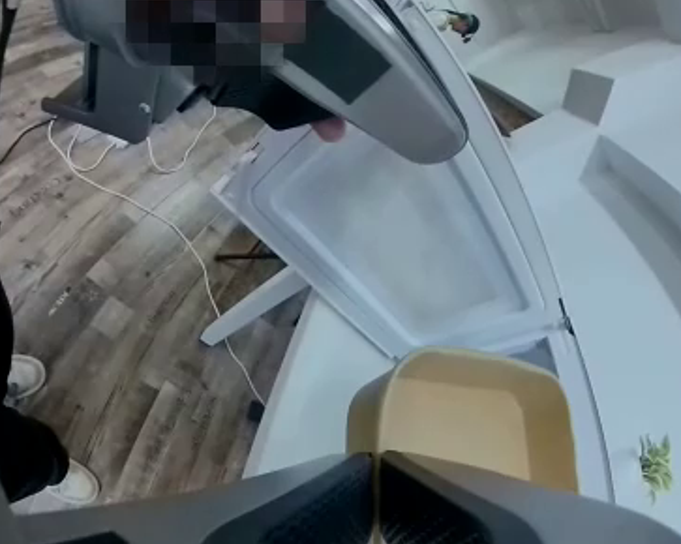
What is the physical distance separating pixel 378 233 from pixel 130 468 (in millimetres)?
926

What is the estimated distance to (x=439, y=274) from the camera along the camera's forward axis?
300mm

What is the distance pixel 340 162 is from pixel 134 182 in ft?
3.682

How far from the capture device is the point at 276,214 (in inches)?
11.20

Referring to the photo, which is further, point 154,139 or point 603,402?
point 154,139

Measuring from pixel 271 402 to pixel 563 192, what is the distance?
134.7cm

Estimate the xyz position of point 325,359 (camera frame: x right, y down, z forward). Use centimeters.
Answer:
(-1.9, 10.1, 31.8)

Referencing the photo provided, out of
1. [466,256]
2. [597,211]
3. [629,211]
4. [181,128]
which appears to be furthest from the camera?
[181,128]

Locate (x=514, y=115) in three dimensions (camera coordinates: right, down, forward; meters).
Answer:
(1.214, -1.174, 1.715)

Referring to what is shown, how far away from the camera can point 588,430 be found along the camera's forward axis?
0.640 ft

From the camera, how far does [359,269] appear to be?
31.9cm

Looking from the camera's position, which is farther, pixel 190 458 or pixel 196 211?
pixel 196 211

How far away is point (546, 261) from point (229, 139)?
160.1 centimetres

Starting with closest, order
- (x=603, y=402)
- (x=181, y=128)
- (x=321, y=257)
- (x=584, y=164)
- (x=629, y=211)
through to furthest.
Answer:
1. (x=321, y=257)
2. (x=603, y=402)
3. (x=629, y=211)
4. (x=584, y=164)
5. (x=181, y=128)

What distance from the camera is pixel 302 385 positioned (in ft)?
0.922

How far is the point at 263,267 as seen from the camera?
4.165ft

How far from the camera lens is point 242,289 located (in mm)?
1148

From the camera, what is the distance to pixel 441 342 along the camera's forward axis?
13.94 inches

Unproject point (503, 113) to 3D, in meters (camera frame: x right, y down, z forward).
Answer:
(1.221, -1.273, 1.872)

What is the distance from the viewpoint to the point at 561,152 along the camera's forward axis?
3.068 ft

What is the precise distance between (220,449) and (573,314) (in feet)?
3.887

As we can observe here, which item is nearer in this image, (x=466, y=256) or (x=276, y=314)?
(x=466, y=256)

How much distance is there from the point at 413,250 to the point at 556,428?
0.207m
